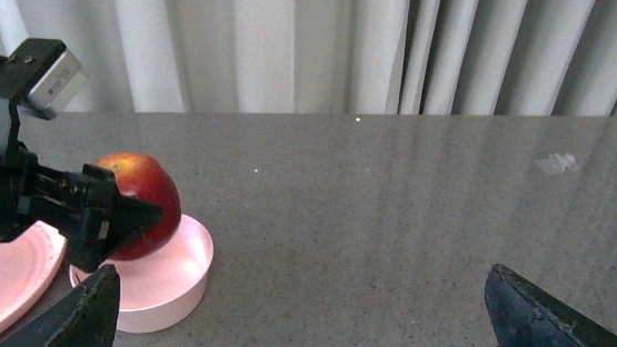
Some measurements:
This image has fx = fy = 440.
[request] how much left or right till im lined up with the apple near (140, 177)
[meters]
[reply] Left 0.107 meters.
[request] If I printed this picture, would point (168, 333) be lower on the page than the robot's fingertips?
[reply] Yes.
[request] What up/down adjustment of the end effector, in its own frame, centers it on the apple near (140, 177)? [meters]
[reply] Down 0.104 meters.
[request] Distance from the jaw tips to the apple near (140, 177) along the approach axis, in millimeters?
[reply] 224 millimeters.
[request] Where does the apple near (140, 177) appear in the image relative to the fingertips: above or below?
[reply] Above.
